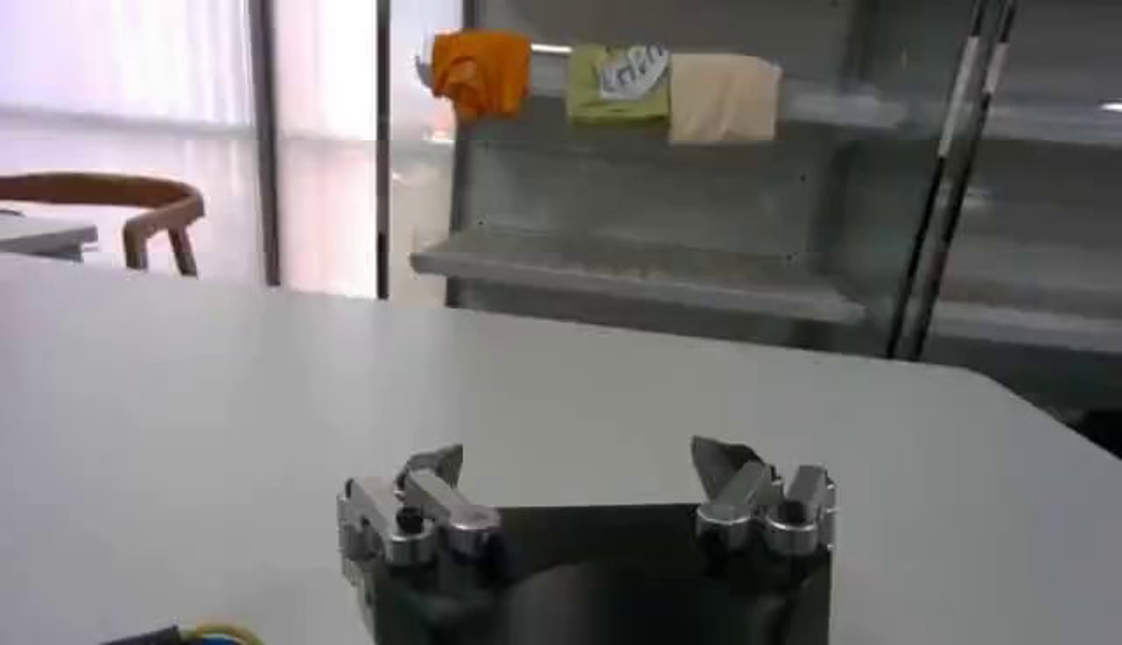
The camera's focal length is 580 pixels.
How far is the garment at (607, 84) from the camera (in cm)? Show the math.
True span ≈ 18.2 cm
Opposite edges: (568, 84), (668, 84)
Span in pixels = 668 - 568 = 100 px
Depth = focal length * true span / span in pixels = 580 * 18.2 / 100 = 105.6 cm
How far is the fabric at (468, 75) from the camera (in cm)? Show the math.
True span ≈ 18.2 cm
Opposite edges: (434, 74), (528, 78)
Span in pixels = sqrt((528 - 434)^2 + (78 - 74)^2) = 94 px
Depth = focal length * true span / span in pixels = 580 * 18.2 / 94 = 112.3 cm
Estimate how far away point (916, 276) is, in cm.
100.6
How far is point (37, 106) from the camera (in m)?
1.888
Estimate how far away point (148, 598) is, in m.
0.226
